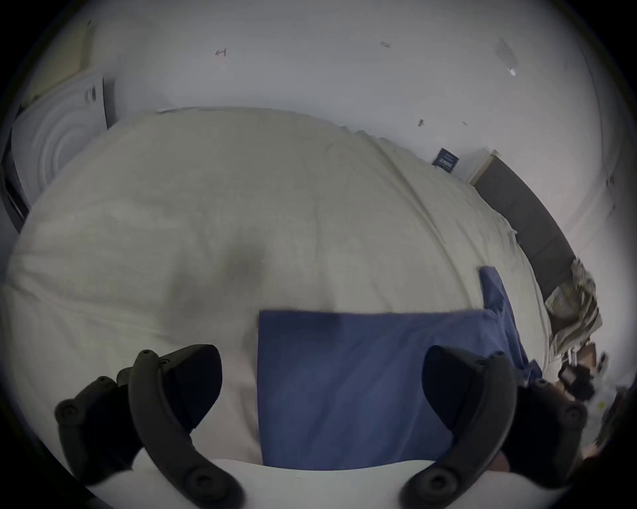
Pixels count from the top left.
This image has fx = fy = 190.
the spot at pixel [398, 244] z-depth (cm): 30.6
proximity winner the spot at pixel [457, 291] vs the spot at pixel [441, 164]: spot at pixel [457, 291]
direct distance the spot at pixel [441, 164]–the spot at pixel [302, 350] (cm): 127.2
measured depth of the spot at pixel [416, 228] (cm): 35.8
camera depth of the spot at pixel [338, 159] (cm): 43.5
